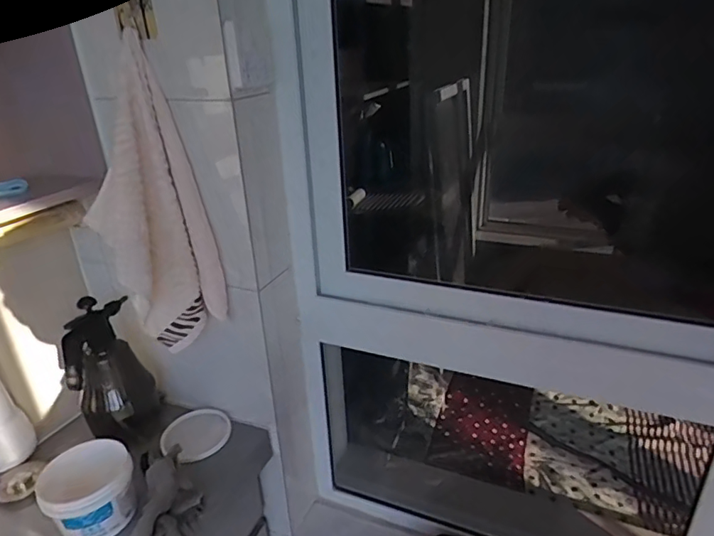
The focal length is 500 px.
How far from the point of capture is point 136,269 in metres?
0.752

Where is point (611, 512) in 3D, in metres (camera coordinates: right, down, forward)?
(0.606, 0.581, 1.193)

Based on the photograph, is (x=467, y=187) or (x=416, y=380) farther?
(x=467, y=187)

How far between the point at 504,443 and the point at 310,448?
622 mm

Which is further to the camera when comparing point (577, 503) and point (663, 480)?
point (663, 480)

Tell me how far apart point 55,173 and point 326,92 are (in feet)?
1.660

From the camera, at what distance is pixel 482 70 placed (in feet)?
8.062

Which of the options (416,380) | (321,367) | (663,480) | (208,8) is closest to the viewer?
(208,8)

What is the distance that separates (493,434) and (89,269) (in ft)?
3.722

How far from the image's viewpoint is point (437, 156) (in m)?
2.076

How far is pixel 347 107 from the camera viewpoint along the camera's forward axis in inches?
93.41

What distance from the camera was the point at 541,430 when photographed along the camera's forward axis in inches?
58.00

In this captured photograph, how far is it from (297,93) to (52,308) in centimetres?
63.6

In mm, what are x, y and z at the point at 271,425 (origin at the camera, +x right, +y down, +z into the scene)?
(-162, 299, 953)

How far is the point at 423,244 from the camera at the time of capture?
1952 millimetres

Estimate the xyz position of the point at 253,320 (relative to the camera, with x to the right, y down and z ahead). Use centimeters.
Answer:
(-18.0, 9.2, 87.4)

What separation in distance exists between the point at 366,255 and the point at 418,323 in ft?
3.412

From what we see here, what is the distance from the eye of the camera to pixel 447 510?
1.078m

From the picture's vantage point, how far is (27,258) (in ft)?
3.083

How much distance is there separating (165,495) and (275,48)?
0.716 m

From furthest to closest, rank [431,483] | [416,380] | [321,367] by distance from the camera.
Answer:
[416,380] → [431,483] → [321,367]

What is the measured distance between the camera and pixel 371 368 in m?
1.390
